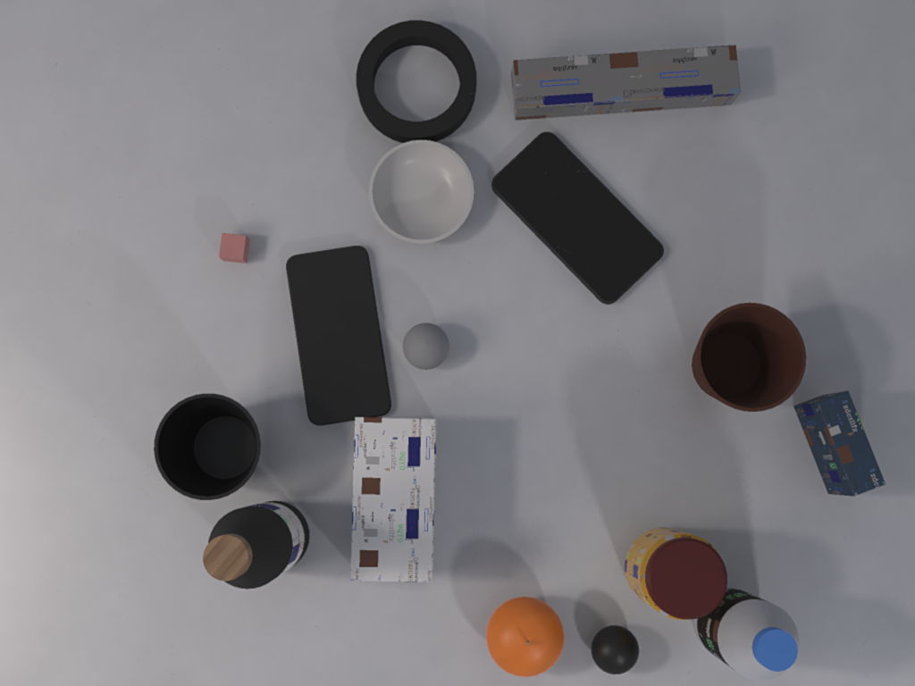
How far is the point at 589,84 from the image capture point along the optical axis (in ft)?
3.388

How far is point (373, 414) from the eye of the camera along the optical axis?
1.033 metres

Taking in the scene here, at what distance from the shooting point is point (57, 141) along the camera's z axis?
106.1 centimetres

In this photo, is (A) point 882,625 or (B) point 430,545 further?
(A) point 882,625

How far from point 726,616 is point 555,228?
0.355 m

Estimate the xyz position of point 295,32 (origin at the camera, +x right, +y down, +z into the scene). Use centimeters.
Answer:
(-14.4, -27.6, 107.3)

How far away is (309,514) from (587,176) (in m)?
0.379

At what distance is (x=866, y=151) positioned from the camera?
42.04 inches

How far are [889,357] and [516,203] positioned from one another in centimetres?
35.1

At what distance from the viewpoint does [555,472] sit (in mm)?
1038

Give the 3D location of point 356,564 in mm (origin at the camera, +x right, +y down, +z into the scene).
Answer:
(-79, 175, 953)

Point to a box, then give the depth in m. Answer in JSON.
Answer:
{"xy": [625, 82], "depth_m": 1.033}

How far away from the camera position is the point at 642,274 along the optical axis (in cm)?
104.8

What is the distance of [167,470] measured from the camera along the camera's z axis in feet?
3.156

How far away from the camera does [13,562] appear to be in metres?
1.026

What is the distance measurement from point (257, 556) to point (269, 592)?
19.7cm
